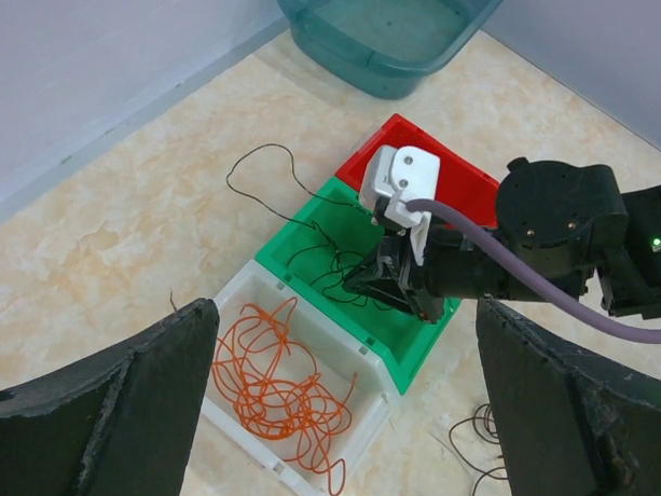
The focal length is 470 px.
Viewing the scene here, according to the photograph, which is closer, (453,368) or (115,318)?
(115,318)

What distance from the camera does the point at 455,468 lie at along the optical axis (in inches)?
17.10

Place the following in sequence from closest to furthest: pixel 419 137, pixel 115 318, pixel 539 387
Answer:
pixel 539 387
pixel 115 318
pixel 419 137

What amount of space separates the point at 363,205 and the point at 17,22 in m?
0.33

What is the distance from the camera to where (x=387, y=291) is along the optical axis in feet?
1.36

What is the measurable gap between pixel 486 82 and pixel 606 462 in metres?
0.71

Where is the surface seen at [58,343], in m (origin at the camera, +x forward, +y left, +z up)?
(0.423, 0.244, -0.086)

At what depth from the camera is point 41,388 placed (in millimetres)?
81

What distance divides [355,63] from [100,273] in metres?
0.37

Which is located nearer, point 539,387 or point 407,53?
point 539,387

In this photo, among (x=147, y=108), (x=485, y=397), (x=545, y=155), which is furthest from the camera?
(x=545, y=155)

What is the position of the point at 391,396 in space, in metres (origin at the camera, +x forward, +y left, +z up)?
(0.409, -0.055, -0.131)

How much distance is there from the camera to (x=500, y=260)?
26.5 cm

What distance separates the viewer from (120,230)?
18.97 inches

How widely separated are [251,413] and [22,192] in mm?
325

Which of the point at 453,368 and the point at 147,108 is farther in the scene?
the point at 147,108

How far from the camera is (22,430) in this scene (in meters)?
0.06

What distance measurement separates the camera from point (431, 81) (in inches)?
26.34

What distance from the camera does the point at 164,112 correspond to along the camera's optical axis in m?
0.56

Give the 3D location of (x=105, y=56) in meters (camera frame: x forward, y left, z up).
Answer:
(0.487, 0.233, 0.198)

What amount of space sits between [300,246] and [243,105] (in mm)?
222

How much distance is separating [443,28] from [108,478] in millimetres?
783

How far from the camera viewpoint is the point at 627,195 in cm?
29.2
